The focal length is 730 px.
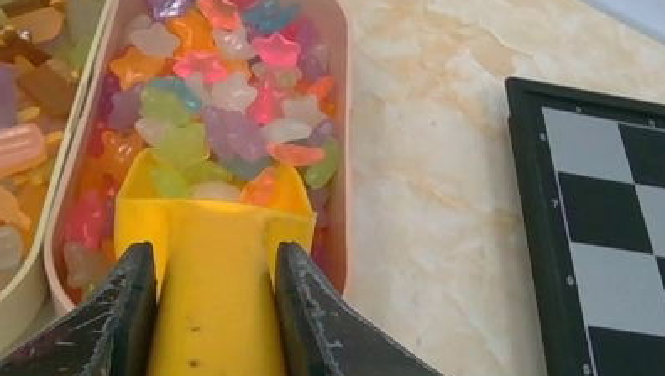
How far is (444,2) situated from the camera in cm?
40.7

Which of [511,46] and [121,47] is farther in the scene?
[511,46]

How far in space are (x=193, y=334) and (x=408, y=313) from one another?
0.623ft

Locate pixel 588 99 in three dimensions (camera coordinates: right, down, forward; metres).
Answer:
(0.118, -0.041, 0.353)

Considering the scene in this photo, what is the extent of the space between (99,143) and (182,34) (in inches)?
2.98

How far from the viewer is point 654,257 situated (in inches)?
12.14

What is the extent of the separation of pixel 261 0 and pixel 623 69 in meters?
0.20

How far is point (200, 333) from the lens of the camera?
0.11 m

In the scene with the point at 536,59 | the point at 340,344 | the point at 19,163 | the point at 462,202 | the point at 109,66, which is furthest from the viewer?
the point at 536,59

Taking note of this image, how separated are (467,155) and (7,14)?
0.21m

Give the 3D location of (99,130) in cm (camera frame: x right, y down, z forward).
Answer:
(-8.7, -2.2, 26.2)

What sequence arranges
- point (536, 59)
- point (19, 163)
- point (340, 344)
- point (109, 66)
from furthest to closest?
point (536, 59), point (109, 66), point (19, 163), point (340, 344)

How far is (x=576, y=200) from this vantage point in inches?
12.45

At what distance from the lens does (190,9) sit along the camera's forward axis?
1.051 feet

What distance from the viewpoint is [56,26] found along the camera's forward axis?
289 mm

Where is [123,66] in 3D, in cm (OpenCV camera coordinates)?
(-8.5, -4.9, 28.5)

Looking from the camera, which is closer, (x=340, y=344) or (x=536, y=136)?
(x=340, y=344)

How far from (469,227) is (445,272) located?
0.03 metres

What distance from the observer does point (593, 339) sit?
0.28 meters

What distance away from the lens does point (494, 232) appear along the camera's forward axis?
0.32m

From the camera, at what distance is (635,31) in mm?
431

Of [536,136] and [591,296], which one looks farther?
[536,136]

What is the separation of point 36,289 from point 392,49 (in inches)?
8.66
